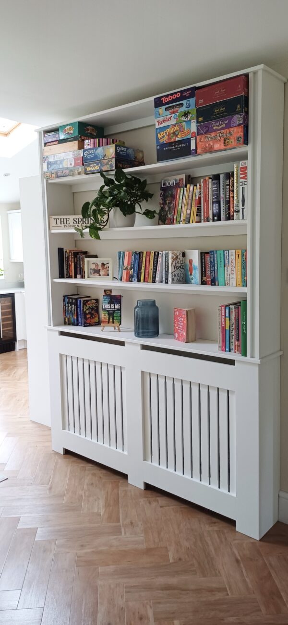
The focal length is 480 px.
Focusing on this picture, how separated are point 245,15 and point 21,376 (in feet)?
14.4

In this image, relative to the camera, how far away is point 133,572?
87.5 inches

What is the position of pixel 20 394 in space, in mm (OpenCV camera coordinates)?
(-1233, 825, 4832)

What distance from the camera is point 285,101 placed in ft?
7.73

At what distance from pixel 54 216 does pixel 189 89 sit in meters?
1.30

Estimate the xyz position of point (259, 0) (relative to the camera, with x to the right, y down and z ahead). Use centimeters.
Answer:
(44, -119, 183)

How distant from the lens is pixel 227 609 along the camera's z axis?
199 cm

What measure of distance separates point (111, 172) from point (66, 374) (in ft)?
4.69

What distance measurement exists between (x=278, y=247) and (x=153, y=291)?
0.90 meters

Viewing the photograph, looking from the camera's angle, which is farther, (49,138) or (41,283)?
(41,283)

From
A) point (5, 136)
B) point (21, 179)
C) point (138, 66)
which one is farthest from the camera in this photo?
point (5, 136)

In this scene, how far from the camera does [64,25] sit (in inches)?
79.7

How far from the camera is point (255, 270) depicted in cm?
229

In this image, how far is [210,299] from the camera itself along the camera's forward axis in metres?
2.79

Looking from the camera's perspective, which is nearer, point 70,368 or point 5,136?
point 70,368

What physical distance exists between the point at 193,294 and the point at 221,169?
73 centimetres

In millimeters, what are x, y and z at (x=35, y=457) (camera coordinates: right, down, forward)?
(-772, 1031, 3426)

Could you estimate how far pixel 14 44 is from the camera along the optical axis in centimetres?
220

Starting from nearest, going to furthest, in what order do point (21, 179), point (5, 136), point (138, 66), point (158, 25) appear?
point (158, 25)
point (138, 66)
point (21, 179)
point (5, 136)

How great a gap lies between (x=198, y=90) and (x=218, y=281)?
3.11 ft

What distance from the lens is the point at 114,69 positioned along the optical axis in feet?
8.18

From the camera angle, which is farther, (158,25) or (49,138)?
(49,138)

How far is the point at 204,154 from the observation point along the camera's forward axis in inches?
95.3
